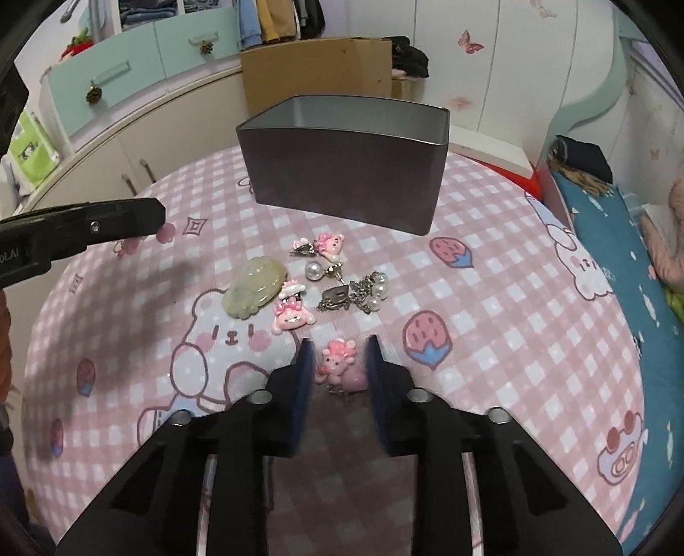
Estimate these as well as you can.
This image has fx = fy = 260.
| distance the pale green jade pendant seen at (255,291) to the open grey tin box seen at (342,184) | 88 mm |
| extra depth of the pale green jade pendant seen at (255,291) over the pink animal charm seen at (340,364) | 20 mm |
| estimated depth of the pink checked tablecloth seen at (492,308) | 138 mm |
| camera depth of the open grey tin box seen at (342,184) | 165 mm |
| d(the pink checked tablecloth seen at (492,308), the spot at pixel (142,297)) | 235 mm |
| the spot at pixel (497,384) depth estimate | 111 mm |
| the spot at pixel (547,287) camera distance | 143 mm |
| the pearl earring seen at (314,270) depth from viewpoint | 152 mm |
